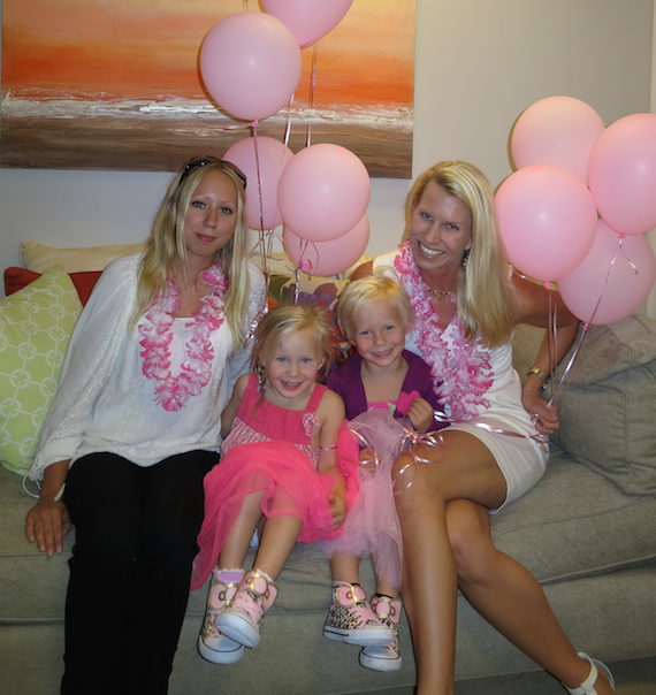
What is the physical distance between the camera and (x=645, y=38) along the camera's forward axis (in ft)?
9.81

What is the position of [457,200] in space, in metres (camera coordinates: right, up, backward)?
(0.36, 0.40, -1.91)

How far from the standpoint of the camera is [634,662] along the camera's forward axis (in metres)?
1.93

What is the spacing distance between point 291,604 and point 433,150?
1970 mm

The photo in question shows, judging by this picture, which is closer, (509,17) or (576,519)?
(576,519)

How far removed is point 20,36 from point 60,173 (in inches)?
19.3

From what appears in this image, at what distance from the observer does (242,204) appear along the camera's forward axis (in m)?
1.95

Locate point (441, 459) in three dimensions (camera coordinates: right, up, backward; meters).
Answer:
(0.29, -0.28, -1.75)

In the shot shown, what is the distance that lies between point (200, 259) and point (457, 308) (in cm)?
76

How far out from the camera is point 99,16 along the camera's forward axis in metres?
2.54

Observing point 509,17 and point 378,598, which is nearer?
point 378,598

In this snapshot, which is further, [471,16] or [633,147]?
[471,16]

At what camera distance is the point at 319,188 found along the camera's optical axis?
6.12 ft

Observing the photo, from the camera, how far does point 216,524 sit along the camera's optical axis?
1.62 meters

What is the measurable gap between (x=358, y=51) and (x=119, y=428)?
177cm

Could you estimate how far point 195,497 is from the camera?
5.52 feet

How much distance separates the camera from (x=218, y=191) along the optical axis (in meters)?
1.88

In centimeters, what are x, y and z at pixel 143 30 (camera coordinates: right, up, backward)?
(-69, 118, -257)

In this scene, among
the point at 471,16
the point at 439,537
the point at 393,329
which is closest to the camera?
the point at 439,537

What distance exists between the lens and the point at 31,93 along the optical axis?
2.54m

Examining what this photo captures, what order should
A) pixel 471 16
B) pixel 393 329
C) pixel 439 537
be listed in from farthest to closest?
pixel 471 16 → pixel 393 329 → pixel 439 537

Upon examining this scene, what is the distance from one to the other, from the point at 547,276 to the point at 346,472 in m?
0.77

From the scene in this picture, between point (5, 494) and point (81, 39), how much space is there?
168 cm
